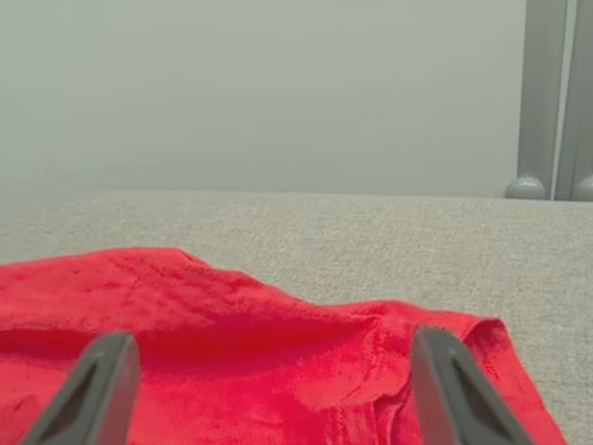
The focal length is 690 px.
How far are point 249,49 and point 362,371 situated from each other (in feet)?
1.759

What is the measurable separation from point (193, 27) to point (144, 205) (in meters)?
0.323

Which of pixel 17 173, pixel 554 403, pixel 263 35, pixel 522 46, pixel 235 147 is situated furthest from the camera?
pixel 17 173

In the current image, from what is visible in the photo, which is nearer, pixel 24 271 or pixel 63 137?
pixel 24 271

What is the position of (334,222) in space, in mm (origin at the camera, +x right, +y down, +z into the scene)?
(24, 1, 449)

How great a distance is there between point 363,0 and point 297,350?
1.607ft

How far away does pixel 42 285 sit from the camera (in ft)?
0.933

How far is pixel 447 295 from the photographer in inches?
13.92

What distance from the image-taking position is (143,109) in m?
0.836

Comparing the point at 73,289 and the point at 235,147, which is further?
the point at 235,147

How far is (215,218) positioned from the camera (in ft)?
1.545

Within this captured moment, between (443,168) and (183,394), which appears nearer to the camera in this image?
(183,394)

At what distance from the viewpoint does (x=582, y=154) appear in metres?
0.715

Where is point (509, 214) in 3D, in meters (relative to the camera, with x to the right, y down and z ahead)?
(0.133, -0.004, 0.443)

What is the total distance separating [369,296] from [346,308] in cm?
5.1

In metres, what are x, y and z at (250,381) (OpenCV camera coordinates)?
(-0.020, 0.069, 0.294)

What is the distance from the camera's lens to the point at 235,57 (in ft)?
2.527

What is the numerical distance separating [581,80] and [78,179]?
61.3 centimetres

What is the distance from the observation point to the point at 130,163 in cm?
88.3

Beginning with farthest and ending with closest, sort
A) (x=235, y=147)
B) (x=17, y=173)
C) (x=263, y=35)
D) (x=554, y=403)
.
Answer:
(x=17, y=173) → (x=235, y=147) → (x=263, y=35) → (x=554, y=403)

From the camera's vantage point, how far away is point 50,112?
2.880ft

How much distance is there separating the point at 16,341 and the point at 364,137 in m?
0.549

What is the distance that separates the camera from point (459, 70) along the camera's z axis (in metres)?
0.708
